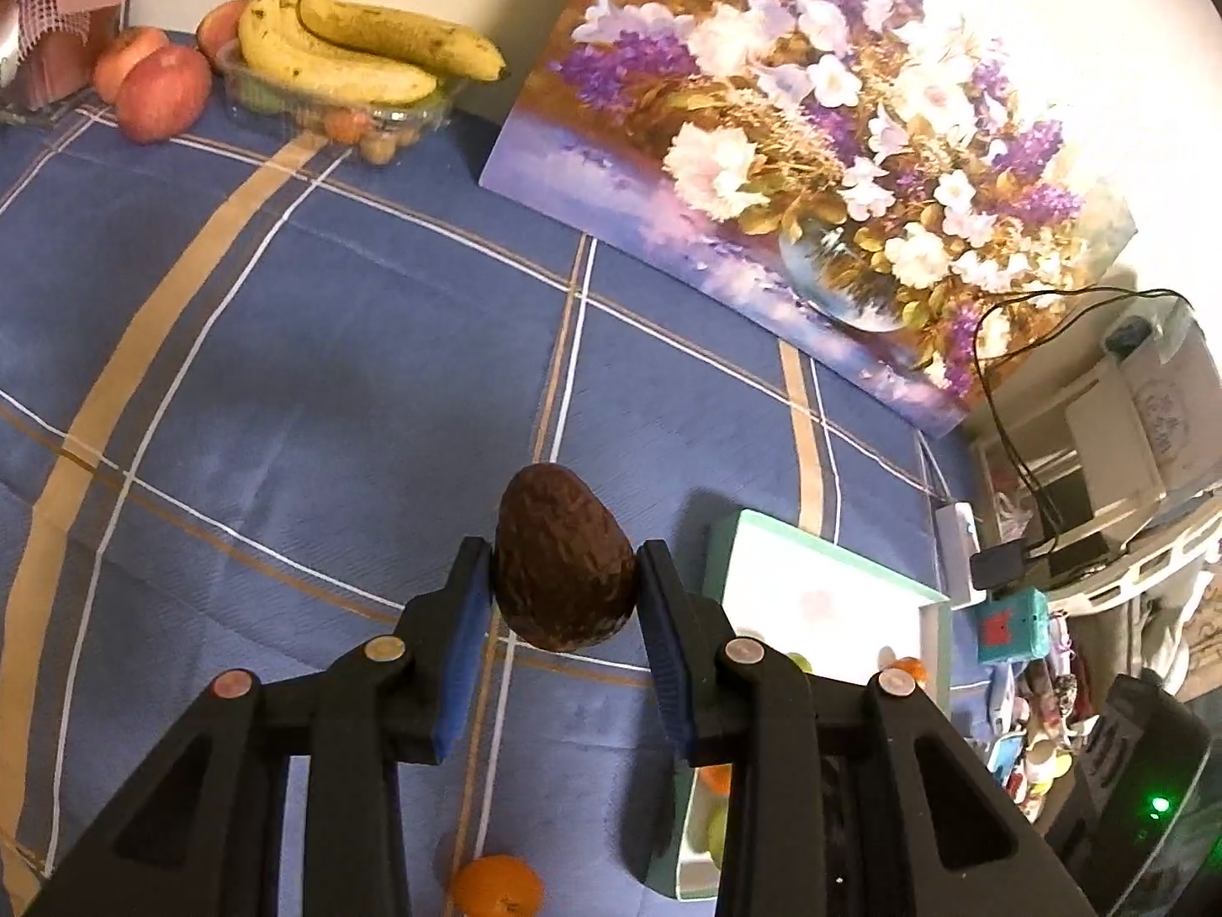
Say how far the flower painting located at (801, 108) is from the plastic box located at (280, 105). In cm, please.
37.2 cm

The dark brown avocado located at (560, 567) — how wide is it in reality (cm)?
3.0 cm

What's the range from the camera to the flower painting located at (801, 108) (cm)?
28.5 cm

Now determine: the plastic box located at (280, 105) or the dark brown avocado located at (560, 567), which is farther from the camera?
The plastic box

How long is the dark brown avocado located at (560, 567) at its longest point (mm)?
43 mm

